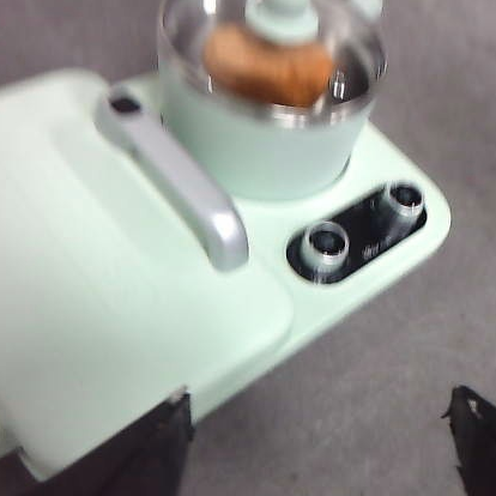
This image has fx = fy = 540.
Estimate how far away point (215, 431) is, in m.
0.373
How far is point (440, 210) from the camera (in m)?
0.440
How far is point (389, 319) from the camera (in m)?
0.453
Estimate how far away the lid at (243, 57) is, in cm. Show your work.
Physical span ~ 15.2 cm
Edges: (159, 57), (385, 57)
Span in the image = 385 - 159 = 226 px
Distance from the camera = focal length * physical span / span in the image = 540 * 15.2 / 226 = 36.3 cm
